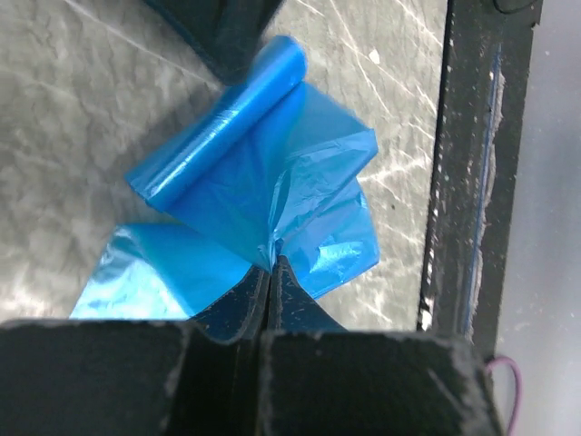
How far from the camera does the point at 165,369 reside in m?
0.032

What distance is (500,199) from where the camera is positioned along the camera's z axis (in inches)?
13.93

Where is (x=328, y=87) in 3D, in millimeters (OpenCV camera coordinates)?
(26, -90, 242)

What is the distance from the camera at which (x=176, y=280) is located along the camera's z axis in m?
0.168

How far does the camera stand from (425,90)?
11.28 inches

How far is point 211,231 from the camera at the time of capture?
16.5 cm

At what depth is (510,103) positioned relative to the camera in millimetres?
338

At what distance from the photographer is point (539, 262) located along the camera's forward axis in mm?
413

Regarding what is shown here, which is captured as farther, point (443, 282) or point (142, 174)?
point (443, 282)

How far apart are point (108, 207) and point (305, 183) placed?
0.108m

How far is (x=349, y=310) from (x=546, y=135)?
296 mm

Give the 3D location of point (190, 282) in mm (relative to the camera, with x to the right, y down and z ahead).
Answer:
(-47, 29, 167)

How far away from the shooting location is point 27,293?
17.5 cm

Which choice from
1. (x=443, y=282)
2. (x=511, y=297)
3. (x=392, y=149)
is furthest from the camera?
(x=511, y=297)

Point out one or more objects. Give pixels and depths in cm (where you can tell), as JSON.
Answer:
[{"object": "blue film", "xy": [309, 191]}, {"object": "tight roll", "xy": [218, 123], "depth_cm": 17.8}]

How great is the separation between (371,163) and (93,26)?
0.637 ft

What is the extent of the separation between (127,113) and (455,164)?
268 millimetres

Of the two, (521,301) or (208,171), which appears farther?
(521,301)
